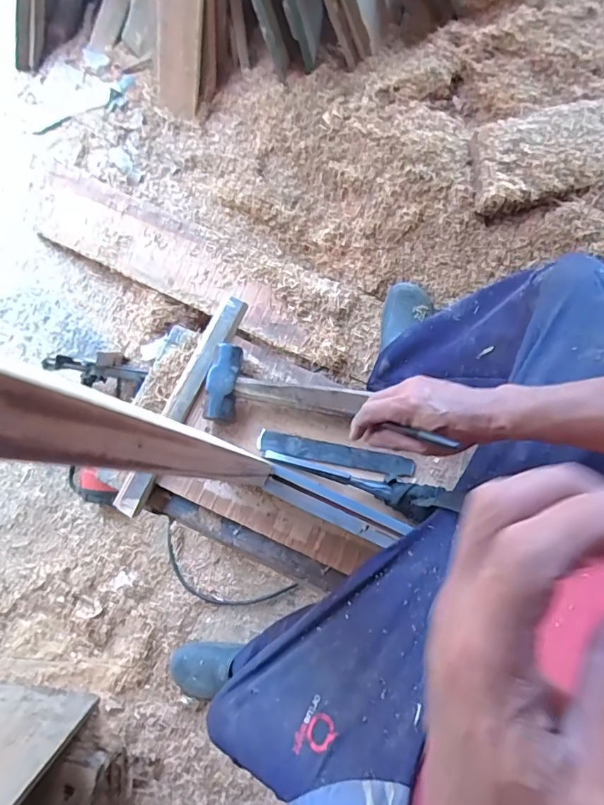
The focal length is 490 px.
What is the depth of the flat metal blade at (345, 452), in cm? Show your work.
Endpoints: (257, 440), (415, 469)
Physical size ≈ 21.4 cm
Apparent size = √((415 - 257)² + (469 - 440)²) = 161 px
Distance from the camera = focal length · physical size / apparent size = 490 · 21.4 / 161 = 65.1 cm
